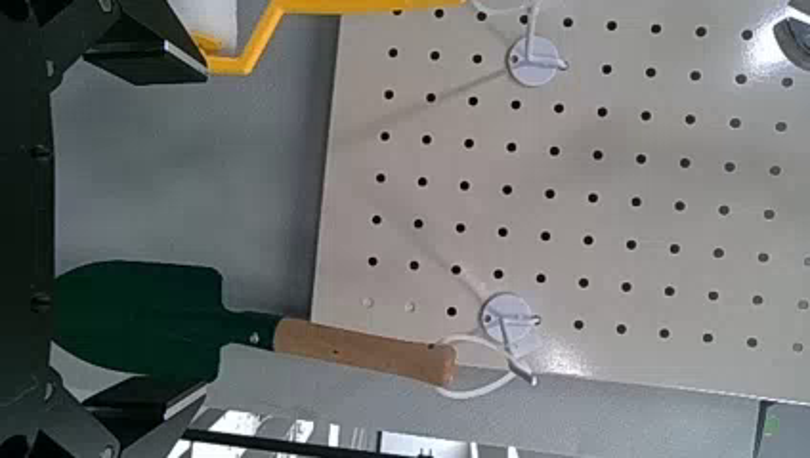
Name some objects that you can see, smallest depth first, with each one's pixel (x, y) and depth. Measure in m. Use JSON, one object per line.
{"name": "yellow plastic object", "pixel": [239, 69], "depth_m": 0.207}
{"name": "white wall hook", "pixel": [535, 63], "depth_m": 0.276}
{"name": "white pegboard", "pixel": [648, 201], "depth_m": 0.276}
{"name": "white wall hook", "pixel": [507, 317], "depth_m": 0.281}

